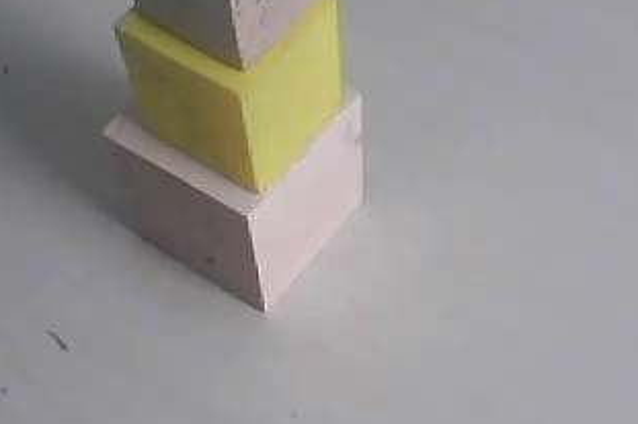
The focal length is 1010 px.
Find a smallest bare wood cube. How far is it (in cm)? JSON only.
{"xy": [249, 240], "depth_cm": 43.5}
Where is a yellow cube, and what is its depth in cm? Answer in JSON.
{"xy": [249, 121], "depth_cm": 38.3}
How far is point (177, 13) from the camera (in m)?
0.366
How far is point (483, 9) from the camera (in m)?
0.586
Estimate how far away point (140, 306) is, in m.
0.489
